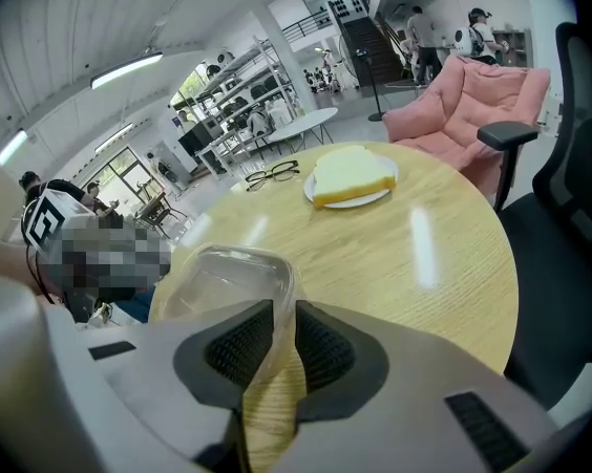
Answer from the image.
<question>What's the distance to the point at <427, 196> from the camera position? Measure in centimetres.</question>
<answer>Roughly 17.1 cm.</answer>
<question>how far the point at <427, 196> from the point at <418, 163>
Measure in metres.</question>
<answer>Roughly 0.083 m.</answer>
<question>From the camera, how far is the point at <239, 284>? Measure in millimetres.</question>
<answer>Roughly 169 mm from the viewpoint.</answer>
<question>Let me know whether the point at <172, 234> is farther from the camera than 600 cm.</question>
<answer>No</answer>
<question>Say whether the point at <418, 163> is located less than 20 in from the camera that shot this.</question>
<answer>Yes</answer>
